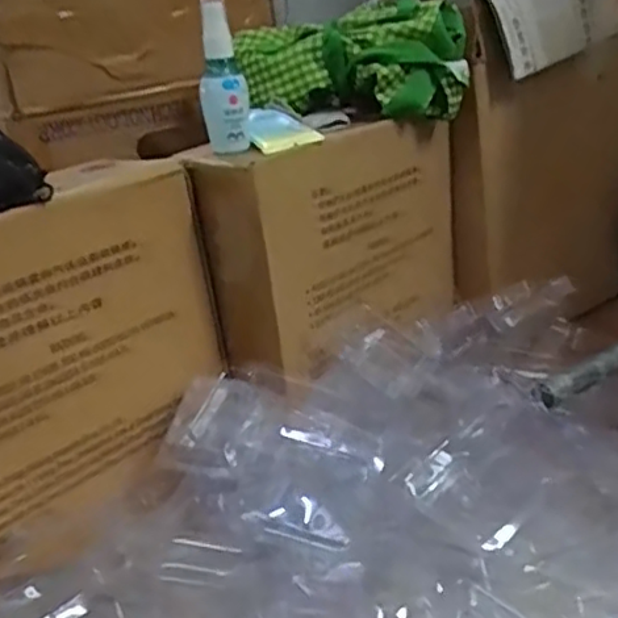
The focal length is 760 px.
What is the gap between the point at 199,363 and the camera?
670mm

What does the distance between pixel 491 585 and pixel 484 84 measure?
1.610ft

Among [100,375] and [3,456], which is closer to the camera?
[3,456]

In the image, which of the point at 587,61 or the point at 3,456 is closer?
the point at 3,456

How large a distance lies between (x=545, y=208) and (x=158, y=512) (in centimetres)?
56.4

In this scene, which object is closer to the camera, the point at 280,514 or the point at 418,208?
the point at 280,514

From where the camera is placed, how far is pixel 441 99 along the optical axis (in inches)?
28.52

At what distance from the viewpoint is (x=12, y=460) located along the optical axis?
0.555 meters

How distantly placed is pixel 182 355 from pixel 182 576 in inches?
8.32

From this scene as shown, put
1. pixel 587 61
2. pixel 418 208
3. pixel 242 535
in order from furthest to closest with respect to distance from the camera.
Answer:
pixel 587 61, pixel 418 208, pixel 242 535

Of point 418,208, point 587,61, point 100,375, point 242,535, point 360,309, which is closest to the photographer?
point 242,535

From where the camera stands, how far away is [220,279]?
0.669 metres

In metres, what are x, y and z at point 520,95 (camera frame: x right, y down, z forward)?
(0.222, -0.225, 0.811)

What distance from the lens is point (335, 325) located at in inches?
27.12

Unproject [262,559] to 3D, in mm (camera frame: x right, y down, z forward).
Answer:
(-32, 171, 517)

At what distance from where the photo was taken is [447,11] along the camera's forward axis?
71.6 centimetres

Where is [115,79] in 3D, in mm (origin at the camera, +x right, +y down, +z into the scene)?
(-202, -239, 803)

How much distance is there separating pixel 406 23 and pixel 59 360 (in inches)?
17.15

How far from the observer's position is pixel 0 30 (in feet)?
2.473

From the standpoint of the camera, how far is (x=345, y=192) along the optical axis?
26.83 inches

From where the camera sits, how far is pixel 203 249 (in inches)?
26.11

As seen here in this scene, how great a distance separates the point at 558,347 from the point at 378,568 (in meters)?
0.316

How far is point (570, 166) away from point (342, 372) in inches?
17.05
